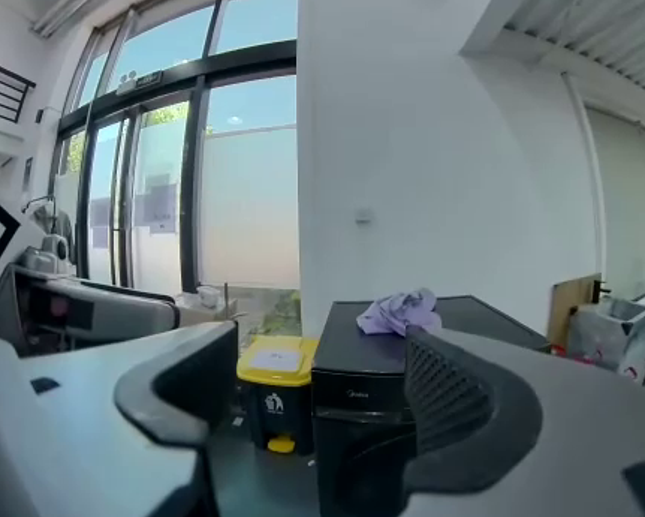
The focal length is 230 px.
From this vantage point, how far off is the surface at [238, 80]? About 58.7 in.
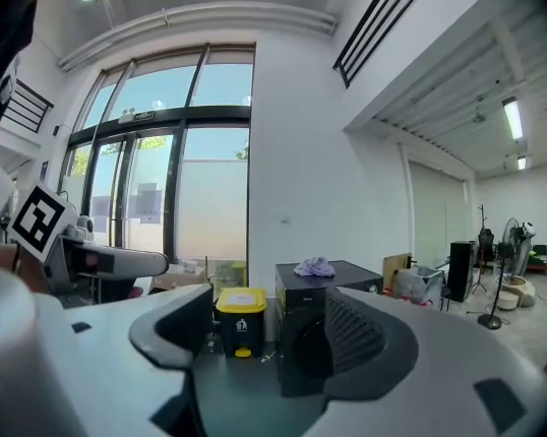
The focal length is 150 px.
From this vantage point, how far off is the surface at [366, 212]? About 68.2 in.
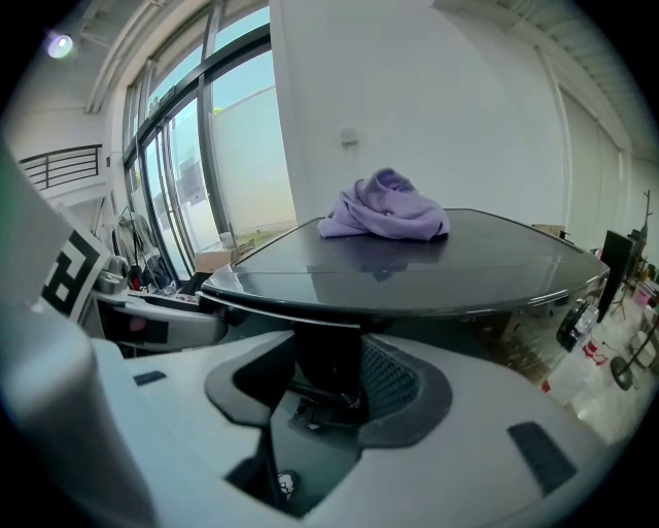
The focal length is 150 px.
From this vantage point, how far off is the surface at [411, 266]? About 5.0 in.
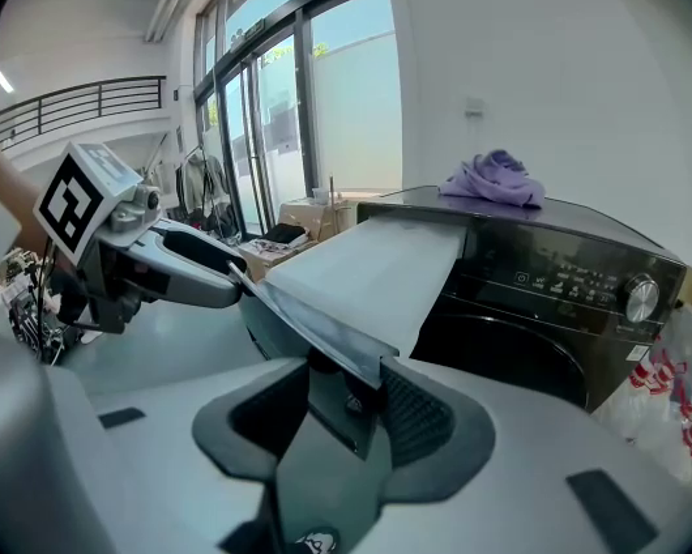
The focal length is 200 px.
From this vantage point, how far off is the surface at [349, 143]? About 52.6 in.
